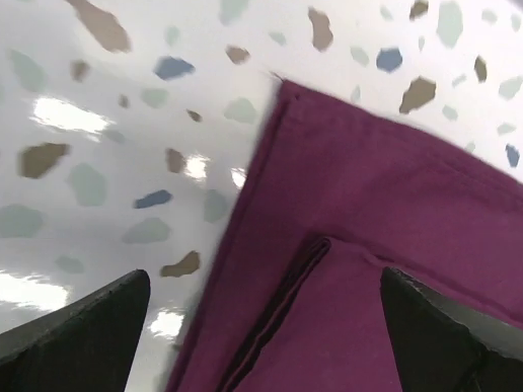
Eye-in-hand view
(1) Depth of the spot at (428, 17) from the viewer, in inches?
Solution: 8.1 inches.
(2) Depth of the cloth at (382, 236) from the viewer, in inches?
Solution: 8.3 inches.
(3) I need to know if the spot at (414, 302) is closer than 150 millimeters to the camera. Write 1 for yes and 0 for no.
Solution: 1
